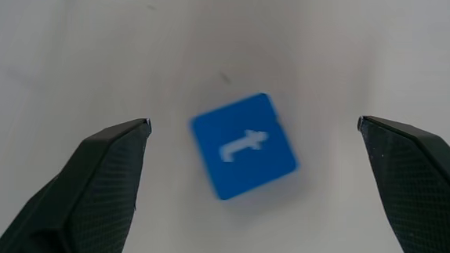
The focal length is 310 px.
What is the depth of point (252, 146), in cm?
11.6
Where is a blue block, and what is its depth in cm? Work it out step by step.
Position in the image: (244, 146)
Opposite edges: (226, 106), (259, 184)
Apparent size = sqrt((259 - 226)^2 + (184 - 106)^2) = 85 px
Physical size ≈ 3.2 cm
Distance = focal length * physical size / apparent size = 310 * 3.2 / 85 = 11.7 cm
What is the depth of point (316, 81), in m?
0.144
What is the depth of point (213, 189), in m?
0.118
